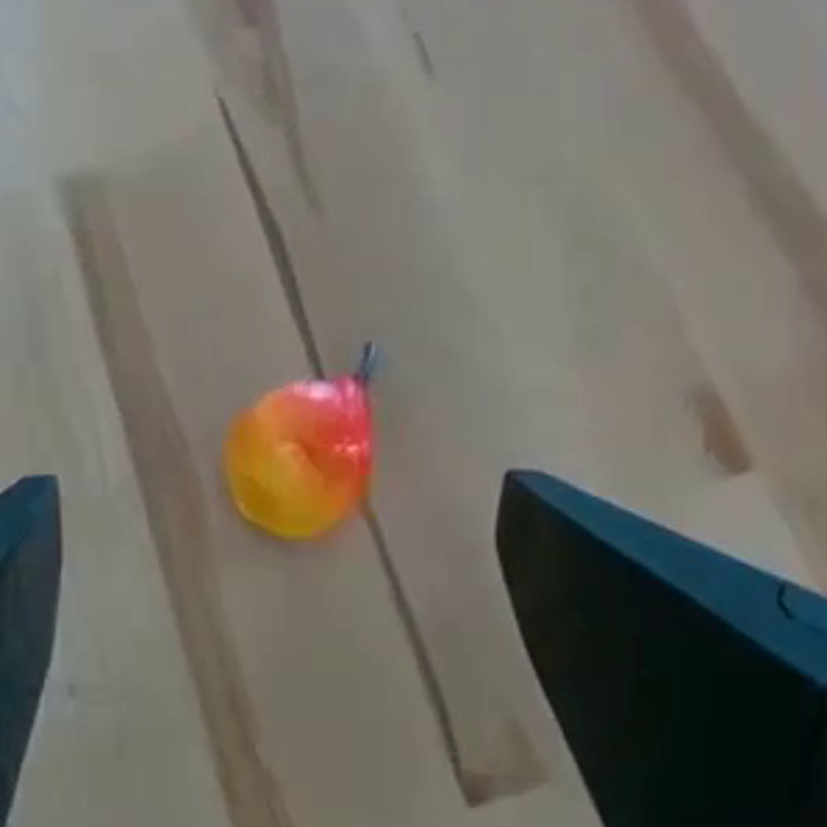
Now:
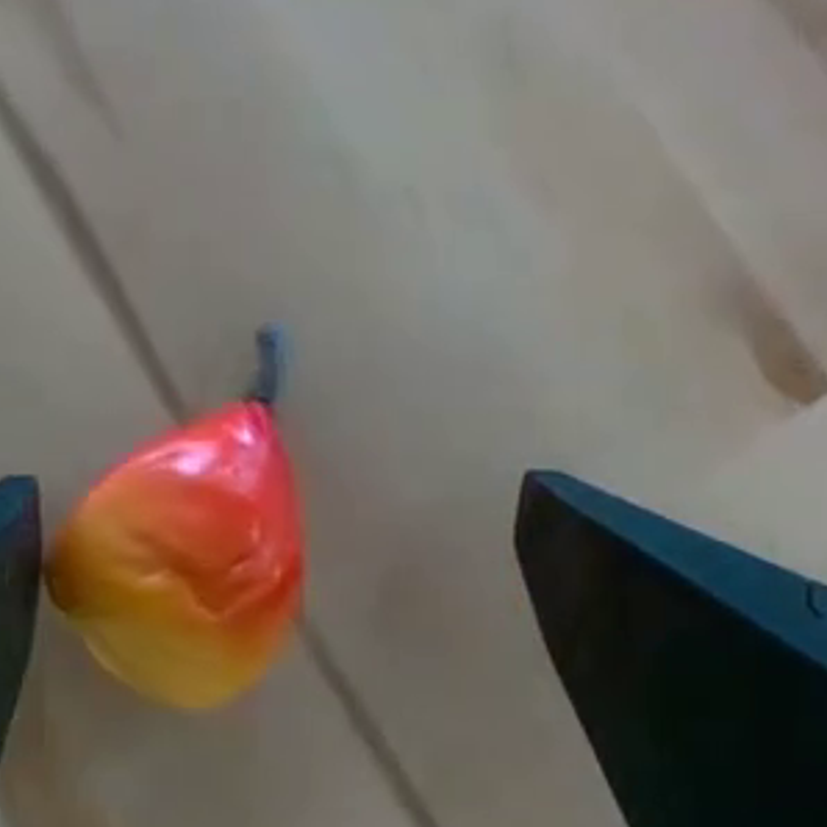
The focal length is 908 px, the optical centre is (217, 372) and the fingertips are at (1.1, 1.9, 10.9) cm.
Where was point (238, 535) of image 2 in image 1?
[338, 435]
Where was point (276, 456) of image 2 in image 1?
[365, 406]
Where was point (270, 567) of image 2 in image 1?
[352, 457]
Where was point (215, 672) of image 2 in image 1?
[308, 513]
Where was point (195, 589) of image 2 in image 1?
[310, 456]
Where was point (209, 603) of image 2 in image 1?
[316, 465]
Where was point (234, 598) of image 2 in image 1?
[330, 466]
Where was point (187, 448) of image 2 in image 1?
[318, 385]
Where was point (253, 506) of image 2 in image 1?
[349, 423]
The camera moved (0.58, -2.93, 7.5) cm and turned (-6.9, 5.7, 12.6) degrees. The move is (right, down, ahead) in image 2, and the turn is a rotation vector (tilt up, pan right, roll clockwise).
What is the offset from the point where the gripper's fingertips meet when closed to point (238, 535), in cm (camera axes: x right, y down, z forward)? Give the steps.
Match in image 1: (338, 435)
Lens distortion: small
Corrected for the turn = (338, 435) rotated by (6.9, -5.7, -12.6) degrees = (246, 308)
Shift in y = 308 − 535 = -227 px
Pixels from centre = 308 − 372 = -64 px
Depth = (focal length × move down − pixels from centre × move ahead) ÷ shift = (908 × (-2.93) − (-64) × 7.5) ÷ (-227) = (-2660.44 − (-480)) ÷ (-227) = -2180.44 ÷ (-227) = 9.6 cm
Right of the camera = (x − centre x) × depth ÷ focal length = (238 − 217) × 9.6 ÷ 908 = 0.2 cm
Down from the camera = (y − centre y) × depth ÷ focal length = (535 − 372) × 9.6 ÷ 908 = 1.7 cm
From the fingertips = (right, down, depth) − fingertips = (0.2, 1.7, 9.6) − (1.1, 1.9, 10.9) = (-0.9, -0.2, -1.3) cm
Would closing now pinch that exact spot? yes
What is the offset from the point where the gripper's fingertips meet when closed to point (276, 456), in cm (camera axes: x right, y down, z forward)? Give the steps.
Match in image 1: (365, 406)
Lens distortion: small
Corrected for the turn = (365, 406) rotated by (6.9, -5.7, -12.6) degrees = (266, 274)
Shift in y = 274 − 456 = -182 px
Pixels from centre = 274 − 372 = -98 px
Depth = (focal length × move down − pixels from centre × move ahead) ÷ shift = (908 × (-2.93) − (-98) × 7.5) ÷ (-182) = (-2660.44 − (-735)) ÷ (-182) = -1925.44 ÷ (-182) = 10.6 cm
Right of the camera = (x − centre x) × depth ÷ focal length = (276 − 217) × 10.6 ÷ 908 = 0.7 cm
Down from the camera = (y − centre y) × depth ÷ focal length = (456 − 372) × 10.6 ÷ 908 = 1.0 cm
From the fingertips = (right, down, depth) − fingertips = (0.7, 1.0, 10.6) − (1.1, 1.9, 10.9) = (-0.4, -0.9, -0.3) cm
Would closing now pinch that exact spot? yes
